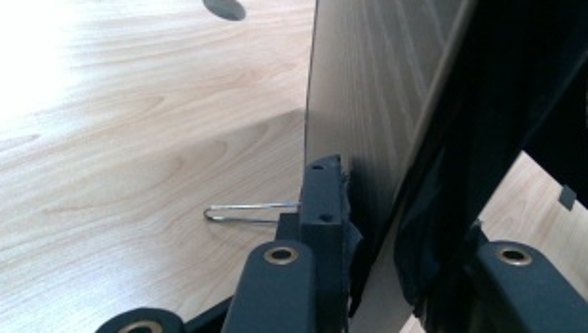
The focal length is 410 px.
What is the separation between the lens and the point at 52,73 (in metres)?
0.336

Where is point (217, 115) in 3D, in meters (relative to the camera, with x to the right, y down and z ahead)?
(-0.066, -0.045, 0.373)

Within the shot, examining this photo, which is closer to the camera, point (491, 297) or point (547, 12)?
point (547, 12)

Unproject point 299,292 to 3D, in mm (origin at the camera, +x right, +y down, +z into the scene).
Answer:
(1, 21, 67)

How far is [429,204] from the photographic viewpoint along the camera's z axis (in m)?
0.066

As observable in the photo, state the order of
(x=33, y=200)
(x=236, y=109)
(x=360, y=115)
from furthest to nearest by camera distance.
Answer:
(x=236, y=109) > (x=33, y=200) > (x=360, y=115)

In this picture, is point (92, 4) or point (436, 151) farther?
point (92, 4)

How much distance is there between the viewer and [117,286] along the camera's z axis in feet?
0.825

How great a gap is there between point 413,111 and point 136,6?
0.428m

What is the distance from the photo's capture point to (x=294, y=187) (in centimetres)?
35.2

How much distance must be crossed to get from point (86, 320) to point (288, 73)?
1.004ft

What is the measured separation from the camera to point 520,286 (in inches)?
2.52

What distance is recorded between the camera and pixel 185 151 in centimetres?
33.4

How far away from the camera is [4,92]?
0.309 meters

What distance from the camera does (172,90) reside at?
1.219 feet

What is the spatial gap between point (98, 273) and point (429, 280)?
0.758 feet

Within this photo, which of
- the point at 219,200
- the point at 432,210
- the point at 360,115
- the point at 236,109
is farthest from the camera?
the point at 236,109

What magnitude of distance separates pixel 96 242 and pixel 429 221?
0.812 ft

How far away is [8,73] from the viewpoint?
1.053 ft

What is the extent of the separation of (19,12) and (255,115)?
207mm

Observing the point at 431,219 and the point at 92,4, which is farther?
the point at 92,4

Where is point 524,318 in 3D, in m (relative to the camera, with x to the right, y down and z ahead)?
(0.034, 0.022, 0.057)

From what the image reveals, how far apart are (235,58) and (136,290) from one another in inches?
10.21
